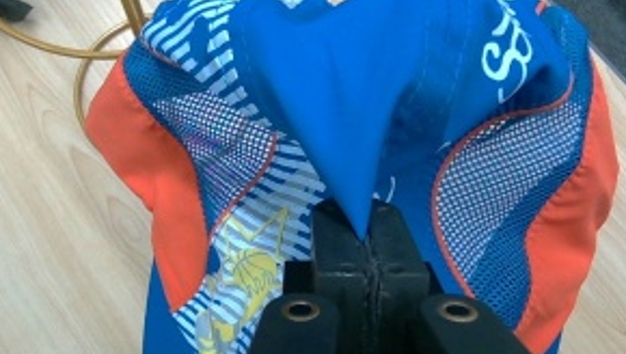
Prompt: Given the spot at pixel (277, 234) and the spot at pixel (588, 16), return the one closer to the camera.
Response: spot at pixel (277, 234)

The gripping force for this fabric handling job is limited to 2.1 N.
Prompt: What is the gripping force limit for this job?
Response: 2.1 N

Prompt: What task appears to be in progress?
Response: The gripper appears to be grasping and handling a piece of fabric.

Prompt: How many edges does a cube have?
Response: A cube has twelve edges.

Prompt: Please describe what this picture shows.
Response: A black gripper holds a fold of a blue fabric item with orange-red side panels, mesh sections and printed designs, above a light wood-look floor.

Prompt: How far back from the lens is the point at (342, 109)? (Unit: centimetres) Leave out the unit.
Response: 10.2

Prompt: I need to know if the spot at pixel (48, 329) is closer than 65 cm to the camera. (yes/no)
Response: Yes

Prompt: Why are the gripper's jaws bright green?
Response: They are black, not green.

Prompt: Camera-to-spot at pixel (618, 322) range? (Unit: centimetres) Leave out the unit.
Response: 39.9

